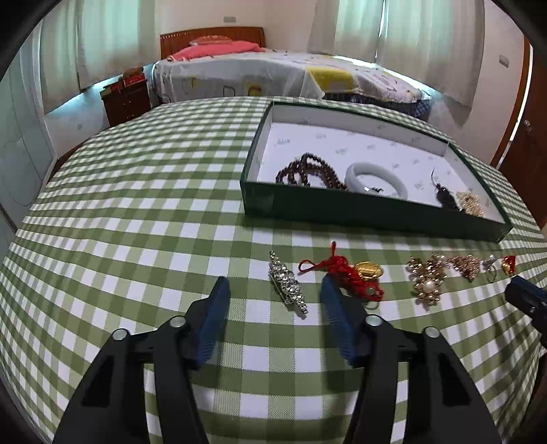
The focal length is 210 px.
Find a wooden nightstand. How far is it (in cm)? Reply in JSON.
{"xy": [126, 103], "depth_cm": 129.6}
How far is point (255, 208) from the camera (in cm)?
15.8
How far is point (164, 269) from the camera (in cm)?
13.2
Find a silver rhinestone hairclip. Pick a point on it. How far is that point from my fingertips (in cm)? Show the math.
Where the fingertips would meet: at (275, 283), depth ~ 13.1 cm
Silver rhinestone hairclip: at (282, 276), depth ~ 13.1 cm
Forward = object depth - fingertip depth = 13.1 - 13.1 = 0.0 cm
Right of the fingertips ~ 0.4 cm
Down from the fingertips ~ -0.4 cm
Distance = sqrt(forward**2 + right**2 + down**2) = sqrt(0.0**2 + 0.4**2 + (-0.4)**2) = 0.6 cm
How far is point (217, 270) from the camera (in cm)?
13.5
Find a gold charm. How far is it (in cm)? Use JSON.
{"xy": [367, 270], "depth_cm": 13.0}
